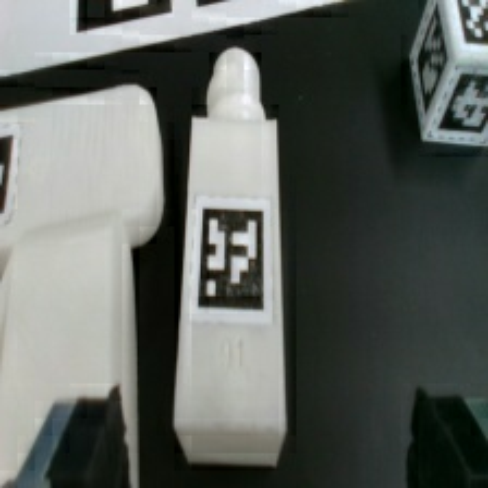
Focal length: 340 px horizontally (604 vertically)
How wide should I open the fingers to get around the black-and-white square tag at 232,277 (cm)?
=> 2.2 centimeters
